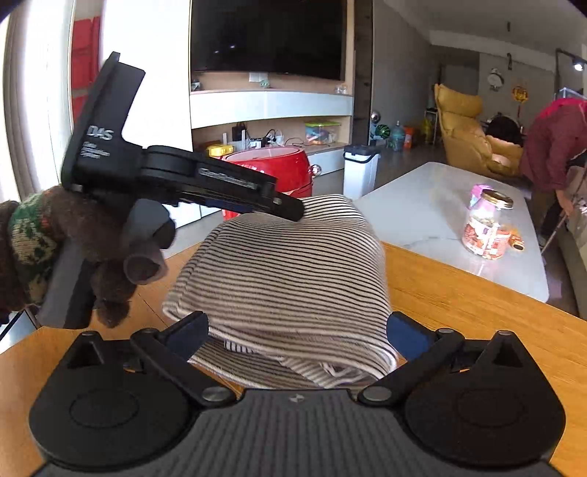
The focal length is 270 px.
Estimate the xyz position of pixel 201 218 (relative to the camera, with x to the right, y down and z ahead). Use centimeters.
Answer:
(-56.9, -18.7, 157.8)

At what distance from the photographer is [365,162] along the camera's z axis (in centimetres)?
161.2

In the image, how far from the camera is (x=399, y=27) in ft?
8.333

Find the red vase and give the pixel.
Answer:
(272, 172)

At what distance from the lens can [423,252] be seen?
0.540 m

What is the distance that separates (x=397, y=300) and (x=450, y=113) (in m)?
2.488

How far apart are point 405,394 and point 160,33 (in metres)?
1.608

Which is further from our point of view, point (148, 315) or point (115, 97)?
point (148, 315)

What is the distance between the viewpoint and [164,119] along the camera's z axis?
1208mm

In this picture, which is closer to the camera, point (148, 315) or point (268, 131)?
point (148, 315)

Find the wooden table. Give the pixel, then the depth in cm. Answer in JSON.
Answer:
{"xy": [477, 294], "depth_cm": 24.9}

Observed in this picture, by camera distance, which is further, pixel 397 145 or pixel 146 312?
pixel 397 145

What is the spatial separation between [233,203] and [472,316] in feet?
0.778

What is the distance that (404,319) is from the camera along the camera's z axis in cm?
12.3

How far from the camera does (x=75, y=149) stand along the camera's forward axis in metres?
0.102

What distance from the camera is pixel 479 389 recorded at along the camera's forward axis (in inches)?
1.92

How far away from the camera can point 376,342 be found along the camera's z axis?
0.476ft

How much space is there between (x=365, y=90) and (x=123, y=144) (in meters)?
2.996

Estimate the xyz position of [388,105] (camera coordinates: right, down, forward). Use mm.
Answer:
(1171, -1840, 3020)
